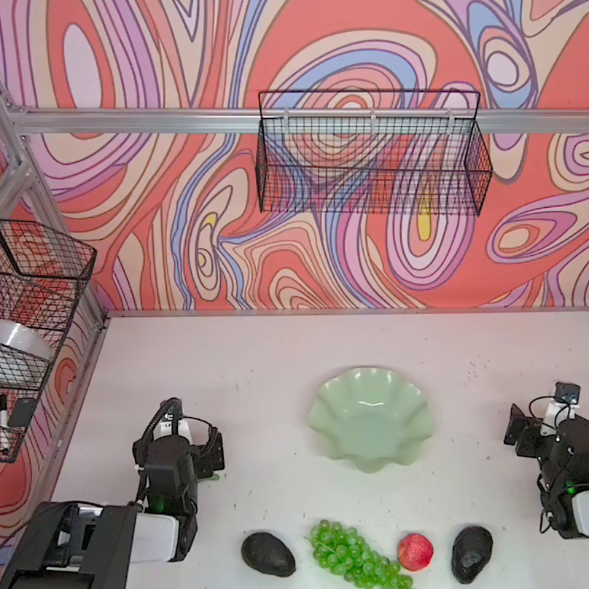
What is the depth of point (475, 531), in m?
0.86
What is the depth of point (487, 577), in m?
0.86
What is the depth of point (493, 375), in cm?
112.8
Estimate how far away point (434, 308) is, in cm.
127.5
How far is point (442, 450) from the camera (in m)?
1.01
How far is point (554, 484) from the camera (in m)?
0.78
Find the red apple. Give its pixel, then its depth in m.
(415, 550), 0.834 m
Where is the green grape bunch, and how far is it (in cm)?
(339, 547), 82.8 cm
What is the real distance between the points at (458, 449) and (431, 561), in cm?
23.3
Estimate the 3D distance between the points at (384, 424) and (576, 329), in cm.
54.3
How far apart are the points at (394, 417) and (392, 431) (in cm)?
2.8
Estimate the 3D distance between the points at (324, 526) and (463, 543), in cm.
22.3
